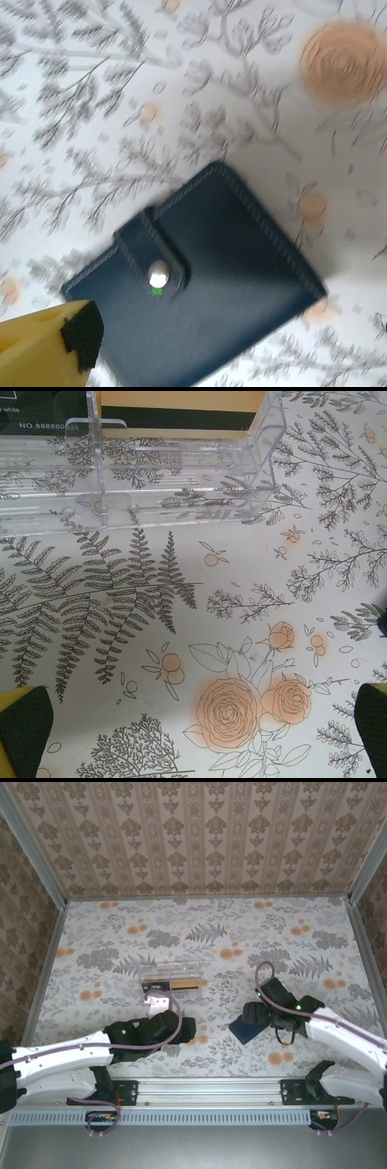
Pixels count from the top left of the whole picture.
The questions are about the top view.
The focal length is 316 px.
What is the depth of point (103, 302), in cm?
14.9
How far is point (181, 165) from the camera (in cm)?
15.7
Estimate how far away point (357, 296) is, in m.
0.143
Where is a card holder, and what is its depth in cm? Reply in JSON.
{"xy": [200, 306], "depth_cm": 14.1}
